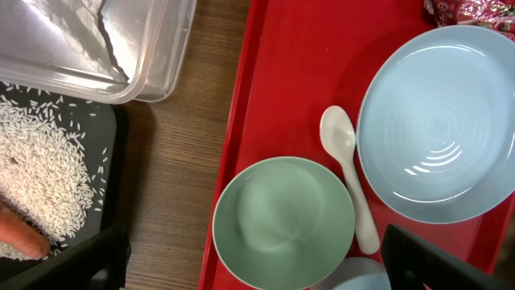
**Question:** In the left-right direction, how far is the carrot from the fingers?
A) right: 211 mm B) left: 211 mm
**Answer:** B

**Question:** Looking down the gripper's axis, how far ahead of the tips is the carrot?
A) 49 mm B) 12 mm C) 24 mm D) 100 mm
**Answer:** D

